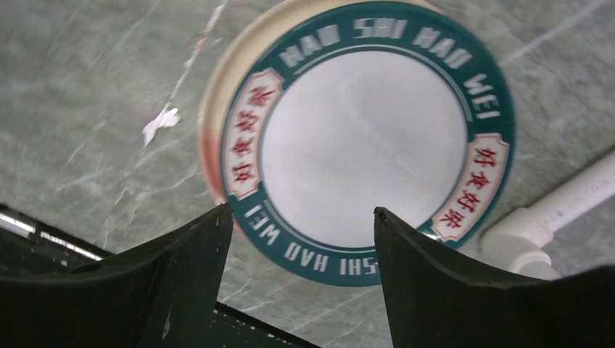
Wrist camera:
Prompt: Which side of the lettered-rim plate at (252, 77) are the gripper jaws on in the image, right or left?
Response: right

Prompt: In the frame, is the larger plate at (357, 117) left or right of the gripper jaws?
Response: right

